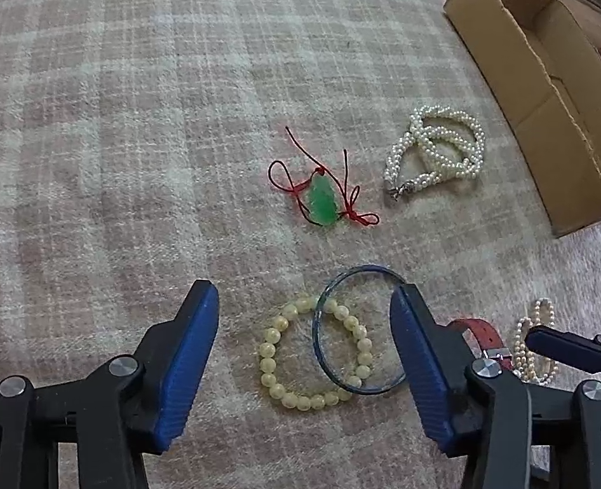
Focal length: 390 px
* **the spot at (488, 283)/the spot at (100, 190) farther from lens:** The spot at (488, 283).
* **the spot at (39, 229)/the spot at (225, 49) farther from lens:** The spot at (225, 49).
* **the spot at (120, 326)/the spot at (269, 53) farther from lens:** The spot at (269, 53).
